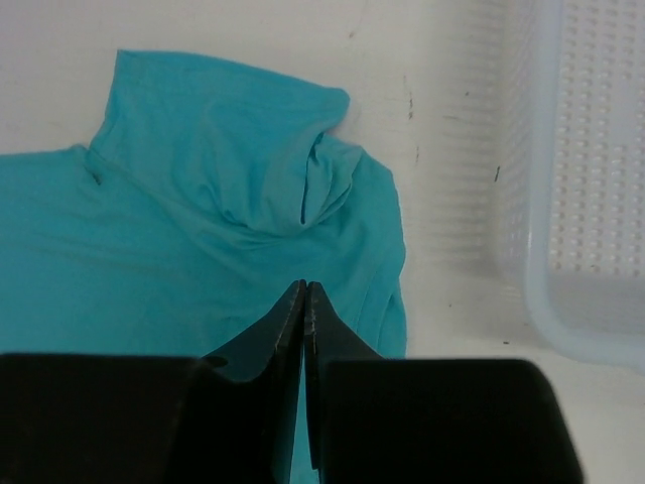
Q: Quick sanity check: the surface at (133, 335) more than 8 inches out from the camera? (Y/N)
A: Y
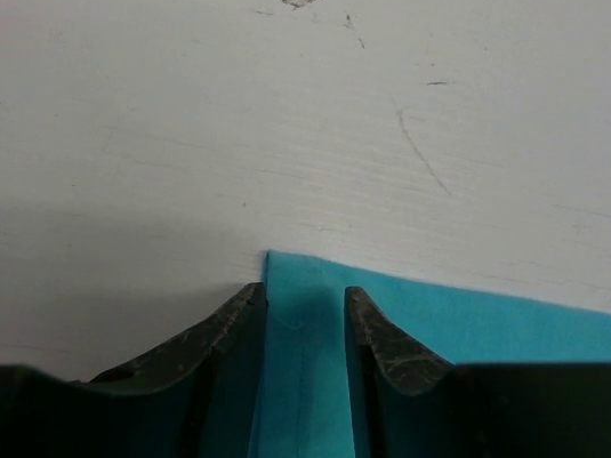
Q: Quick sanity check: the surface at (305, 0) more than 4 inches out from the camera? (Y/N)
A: Y
